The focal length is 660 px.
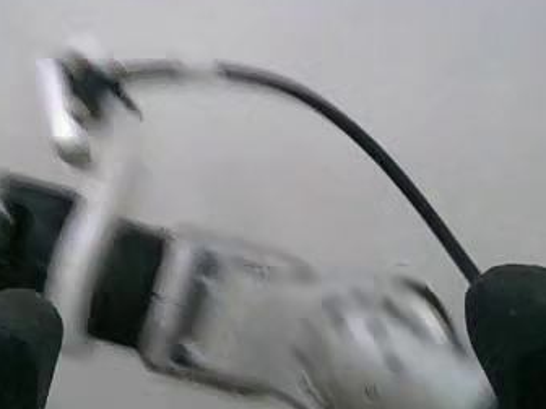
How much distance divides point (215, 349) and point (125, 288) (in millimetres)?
42

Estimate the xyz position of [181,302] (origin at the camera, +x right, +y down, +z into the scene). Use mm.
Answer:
(-36, 39, 255)

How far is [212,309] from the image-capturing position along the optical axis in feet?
0.84

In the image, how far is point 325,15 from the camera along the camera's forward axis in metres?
0.44

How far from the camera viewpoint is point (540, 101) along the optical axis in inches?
15.42

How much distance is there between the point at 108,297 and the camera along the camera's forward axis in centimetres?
25.2

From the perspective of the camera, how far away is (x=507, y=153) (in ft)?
1.29

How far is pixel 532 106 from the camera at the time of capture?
1.287 ft

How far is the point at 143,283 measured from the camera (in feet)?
0.84

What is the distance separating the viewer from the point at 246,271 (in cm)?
25.9

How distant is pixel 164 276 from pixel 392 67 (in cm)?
22.8

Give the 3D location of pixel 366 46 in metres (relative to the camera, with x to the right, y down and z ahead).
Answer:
(0.058, -0.099, 0.425)

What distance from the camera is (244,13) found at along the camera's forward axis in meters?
0.46

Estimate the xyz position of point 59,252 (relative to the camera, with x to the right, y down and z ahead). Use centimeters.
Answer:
(-8.3, 1.9, 25.1)

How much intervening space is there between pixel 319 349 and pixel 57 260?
10.6 centimetres
